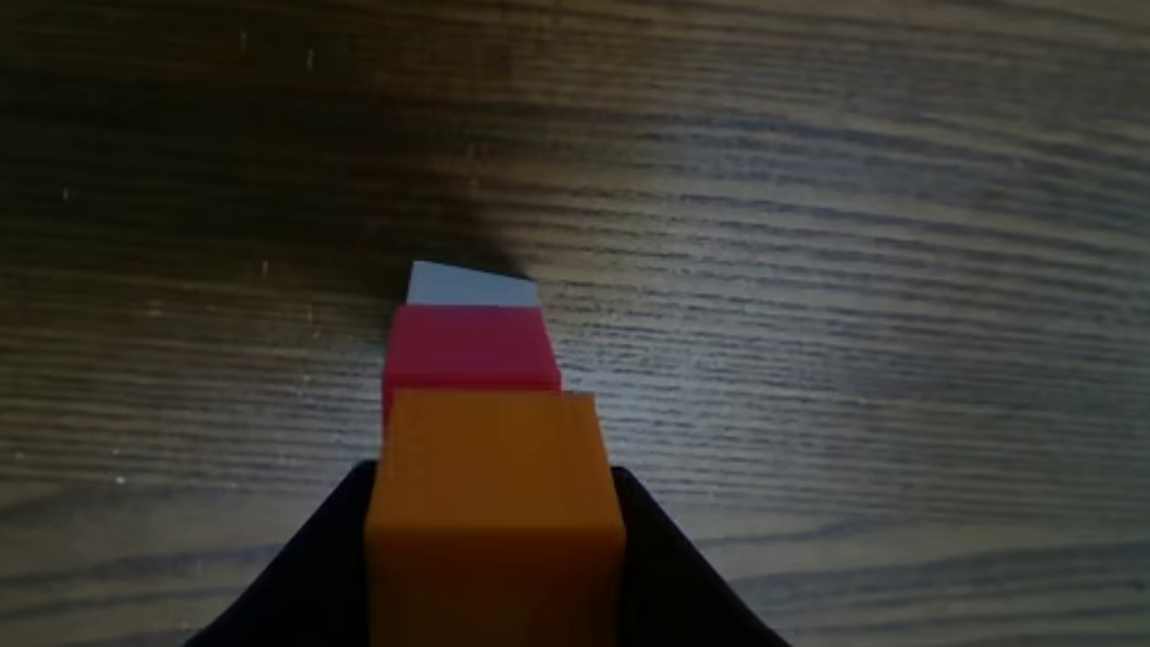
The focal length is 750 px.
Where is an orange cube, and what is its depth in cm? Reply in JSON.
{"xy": [495, 539], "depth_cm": 7.5}
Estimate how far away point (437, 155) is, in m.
0.15
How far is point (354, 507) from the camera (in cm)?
8.7
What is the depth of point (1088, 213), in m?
0.16
